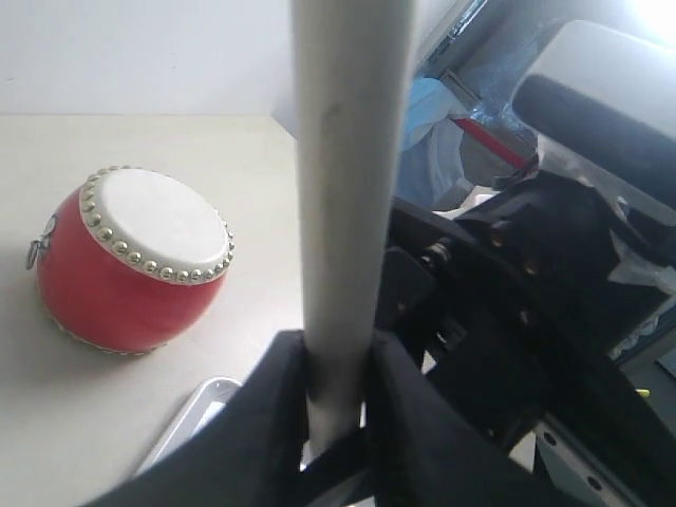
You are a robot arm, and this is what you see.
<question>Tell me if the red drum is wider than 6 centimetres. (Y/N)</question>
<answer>Y.</answer>
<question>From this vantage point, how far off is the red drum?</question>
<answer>Roughly 36 centimetres.</answer>
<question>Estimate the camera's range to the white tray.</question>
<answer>Roughly 41 centimetres.</answer>
